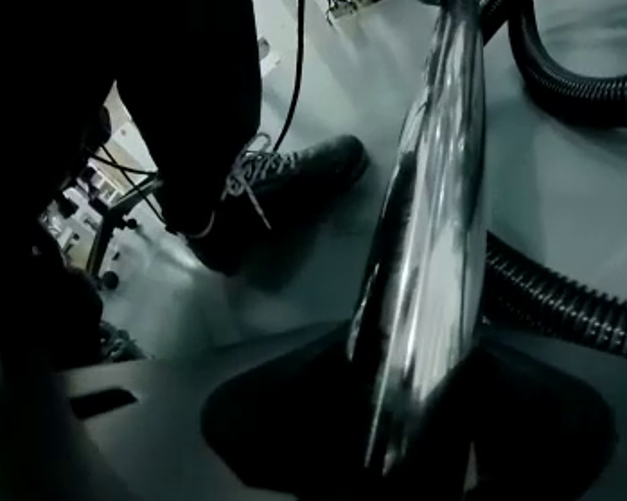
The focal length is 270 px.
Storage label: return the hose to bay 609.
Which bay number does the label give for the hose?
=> The label gives bay 609.
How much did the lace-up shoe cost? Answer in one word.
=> Unknown
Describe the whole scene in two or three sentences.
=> A shiny metal tube runs down the middle of a dim, tilted view of a smooth floor, with dark ribbed hose to its right. On the left are someone's dark-clothed legs and a dark lace-up shoe. Dark, blurry shapes fill the bottom of the picture, and a cluttered, brighter area shows at the far left.
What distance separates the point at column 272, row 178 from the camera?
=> 32 centimetres
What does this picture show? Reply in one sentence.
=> It shows a dim view of a shiny metal tube and dark ribbed hose above a floor, with a person's leg and shoe close by.
